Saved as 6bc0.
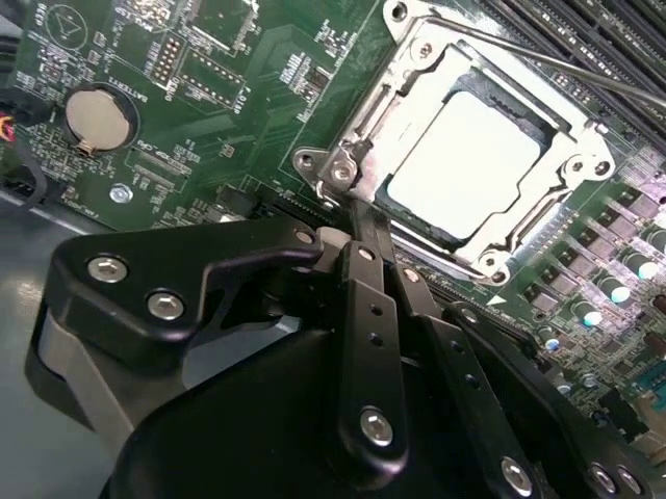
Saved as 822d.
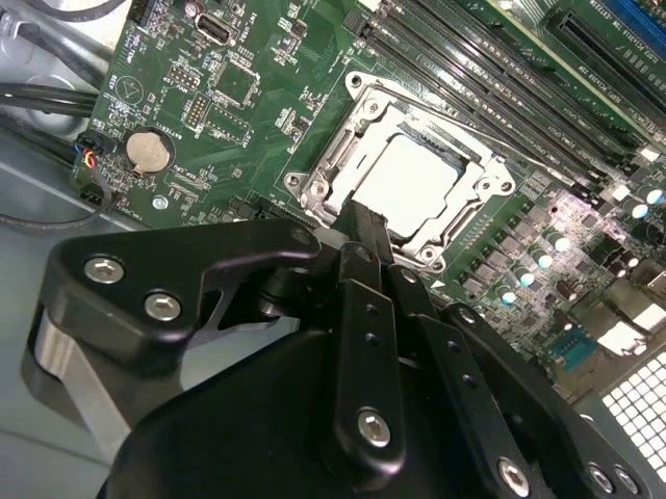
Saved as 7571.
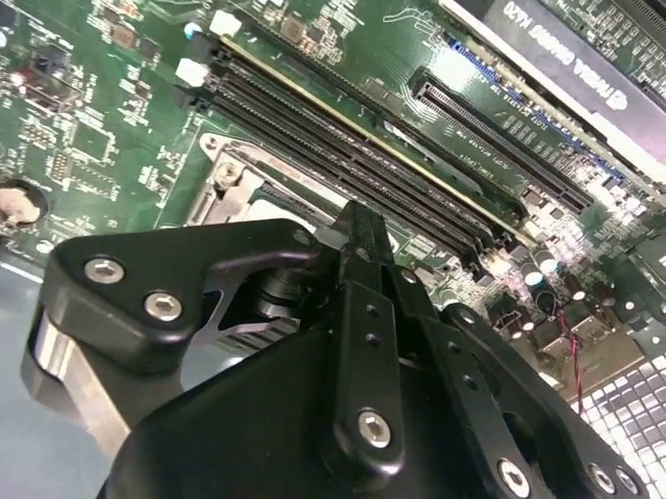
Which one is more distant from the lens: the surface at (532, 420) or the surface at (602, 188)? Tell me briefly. Farther: the surface at (602, 188)
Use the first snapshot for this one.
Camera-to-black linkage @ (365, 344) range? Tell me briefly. About 80mm from the camera.
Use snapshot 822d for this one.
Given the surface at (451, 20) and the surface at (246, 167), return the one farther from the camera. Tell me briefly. The surface at (246, 167) is the more distant one.
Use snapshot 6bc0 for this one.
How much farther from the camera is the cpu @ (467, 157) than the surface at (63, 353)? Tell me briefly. Roughly 73mm farther from the camera.
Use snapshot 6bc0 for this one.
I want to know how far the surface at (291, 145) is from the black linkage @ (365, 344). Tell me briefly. I'd say 91mm.
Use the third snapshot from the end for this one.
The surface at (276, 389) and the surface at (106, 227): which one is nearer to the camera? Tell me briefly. Going with the surface at (276, 389).
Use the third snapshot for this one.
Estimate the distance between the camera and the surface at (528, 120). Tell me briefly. 165mm from the camera.
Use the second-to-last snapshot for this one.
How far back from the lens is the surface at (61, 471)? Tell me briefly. 115mm from the camera.
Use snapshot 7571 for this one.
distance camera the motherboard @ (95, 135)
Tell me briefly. Approximately 180mm.
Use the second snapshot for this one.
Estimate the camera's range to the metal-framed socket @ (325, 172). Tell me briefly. 205mm.
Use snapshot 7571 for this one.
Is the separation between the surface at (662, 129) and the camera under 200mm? yes
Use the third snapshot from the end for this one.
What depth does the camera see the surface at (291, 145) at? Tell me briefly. Approximately 148mm.
